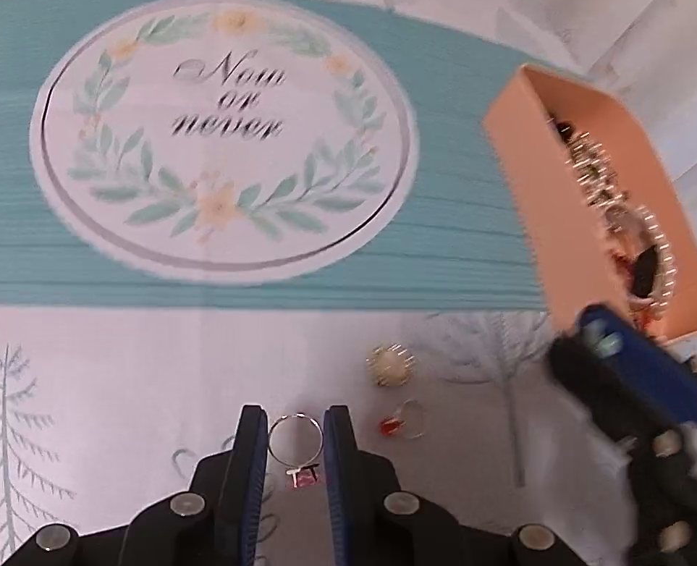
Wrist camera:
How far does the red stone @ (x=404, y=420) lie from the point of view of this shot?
Around 175mm.
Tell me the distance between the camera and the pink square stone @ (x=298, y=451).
157mm from the camera.
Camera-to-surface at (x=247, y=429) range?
It's roughly 102mm from the lens.
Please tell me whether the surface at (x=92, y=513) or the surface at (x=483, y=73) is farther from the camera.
The surface at (x=483, y=73), it's more distant.
